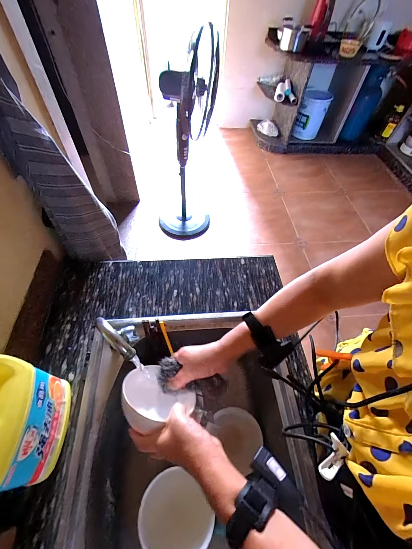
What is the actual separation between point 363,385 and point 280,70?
8.965ft

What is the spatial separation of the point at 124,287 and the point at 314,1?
2.52 meters

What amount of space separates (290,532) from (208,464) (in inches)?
4.21

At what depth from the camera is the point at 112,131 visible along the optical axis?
4.467 feet

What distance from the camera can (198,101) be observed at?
3.615 feet

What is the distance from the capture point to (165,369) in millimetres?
456

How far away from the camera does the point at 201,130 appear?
1236mm

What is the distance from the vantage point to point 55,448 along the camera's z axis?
38.1cm

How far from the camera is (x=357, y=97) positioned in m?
2.12

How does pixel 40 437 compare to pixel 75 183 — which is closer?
pixel 40 437

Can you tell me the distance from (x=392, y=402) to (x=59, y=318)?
0.60 m

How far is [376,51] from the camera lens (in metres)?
1.90

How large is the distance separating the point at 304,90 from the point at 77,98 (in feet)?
5.79

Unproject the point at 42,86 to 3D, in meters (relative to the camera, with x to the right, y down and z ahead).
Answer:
(-0.394, -0.452, 0.576)

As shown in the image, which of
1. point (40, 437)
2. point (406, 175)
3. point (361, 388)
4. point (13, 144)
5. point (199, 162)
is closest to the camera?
point (361, 388)

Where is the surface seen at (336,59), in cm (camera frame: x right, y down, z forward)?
(102.5, -169.0, 188.2)

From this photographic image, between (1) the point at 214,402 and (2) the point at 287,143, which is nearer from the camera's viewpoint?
(1) the point at 214,402

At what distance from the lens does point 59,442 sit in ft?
1.27

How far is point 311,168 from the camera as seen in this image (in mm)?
2177

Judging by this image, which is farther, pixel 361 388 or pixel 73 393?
pixel 73 393

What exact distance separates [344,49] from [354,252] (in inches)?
92.16

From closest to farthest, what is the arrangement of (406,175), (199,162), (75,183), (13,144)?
1. (13,144)
2. (75,183)
3. (199,162)
4. (406,175)

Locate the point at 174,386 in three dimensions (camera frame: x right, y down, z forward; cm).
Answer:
(-6.0, 21.1, 45.2)
